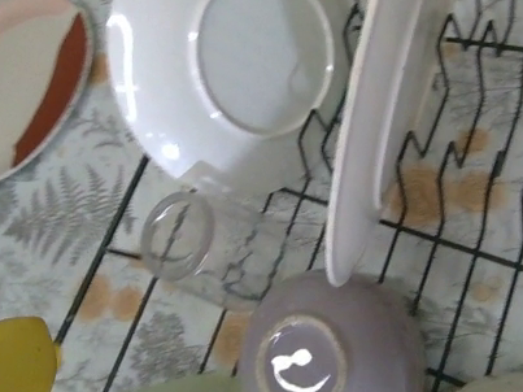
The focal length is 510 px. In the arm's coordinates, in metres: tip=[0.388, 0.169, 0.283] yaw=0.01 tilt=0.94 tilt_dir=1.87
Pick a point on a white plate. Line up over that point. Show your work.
White plate: at (230, 12)
Where the gripper would land: (456, 369)
Gap right in the image ≈ -0.093 m
Gap up in the image ≈ 0.203 m
Image right, in the arm's axes = (cos(yaw), sin(yaw)) = (cos(0.01), sin(0.01)) = (1.000, 0.010)
Image up, in the arm's axes = (-sin(yaw), cos(yaw)) = (-0.010, 1.000)
Move = gap right × image right + gap up × image up = -0.093 × (1.000, 0.010) + 0.203 × (-0.010, 1.000) = (-0.095, 0.202) m
Goal = tip + move = (0.388, 0.169) + (-0.095, 0.202) = (0.293, 0.371) m
Length of the move = √((-0.095)² + 0.202²) = 0.223 m
Lined up already (within 0.02 m)? 0.223 ≥ 0.02, so no
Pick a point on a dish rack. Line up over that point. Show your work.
Dish rack: at (500, 31)
Where the gripper would land: (456, 369)
Gap right in the image ≈ 0.068 m
Gap up in the image ≈ 0.239 m
Image right, in the arm's axes = (cos(yaw), sin(yaw)) = (cos(0.01), sin(0.01)) = (1.000, 0.010)
Image up, in the arm's axes = (-sin(yaw), cos(yaw)) = (-0.010, 1.000)
Move = gap right × image right + gap up × image up = 0.068 × (1.000, 0.010) + 0.239 × (-0.010, 1.000) = (0.066, 0.240) m
Goal = tip + move = (0.388, 0.169) + (0.066, 0.240) = (0.454, 0.409) m
Length of the move = √(0.066² + 0.240²) = 0.249 m
Lined up already (within 0.02 m)? 0.249 ≥ 0.02, so no
